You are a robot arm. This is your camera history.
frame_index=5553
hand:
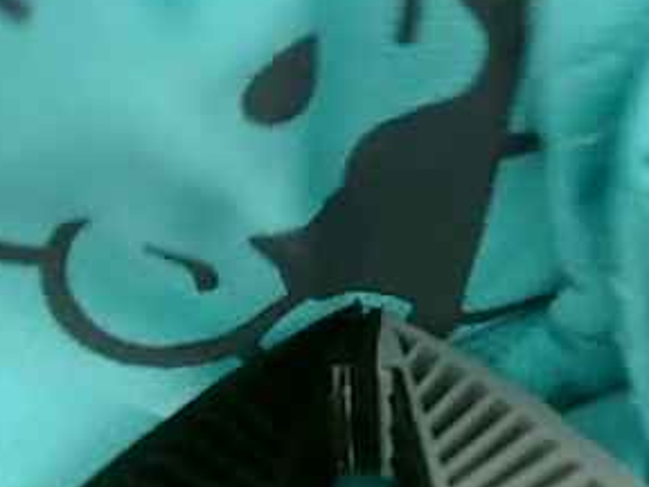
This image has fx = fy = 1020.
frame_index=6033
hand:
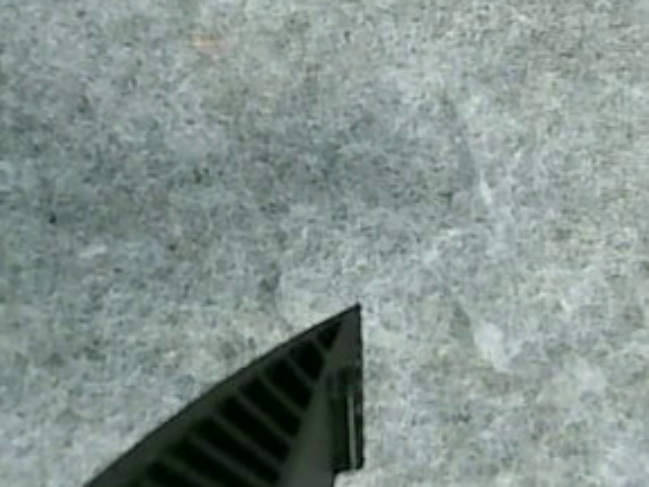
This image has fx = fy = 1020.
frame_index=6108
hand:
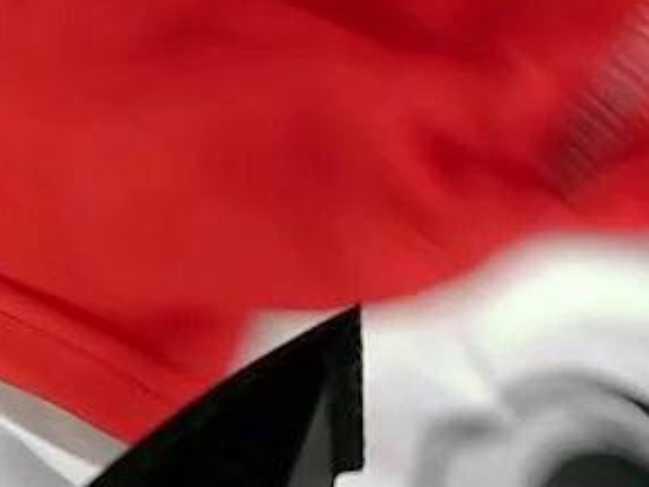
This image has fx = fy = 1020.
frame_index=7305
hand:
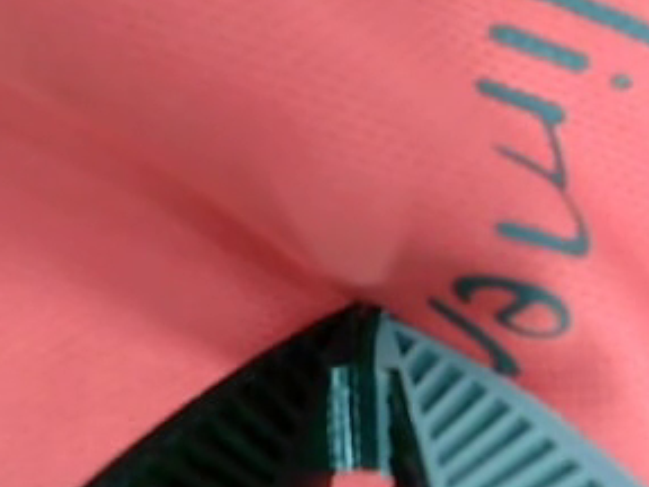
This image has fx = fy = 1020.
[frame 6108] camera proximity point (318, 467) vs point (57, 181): point (318, 467)
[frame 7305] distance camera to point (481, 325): 13 cm
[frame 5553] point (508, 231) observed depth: 13 cm
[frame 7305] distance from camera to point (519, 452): 10 cm
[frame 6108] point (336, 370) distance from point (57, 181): 10 cm
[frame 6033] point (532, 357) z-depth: 16 cm
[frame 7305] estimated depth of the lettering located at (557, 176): 12 cm
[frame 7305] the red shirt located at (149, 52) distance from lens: 11 cm
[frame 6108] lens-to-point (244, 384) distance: 12 cm
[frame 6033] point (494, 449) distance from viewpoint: 16 cm
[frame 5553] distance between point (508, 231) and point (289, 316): 3 cm
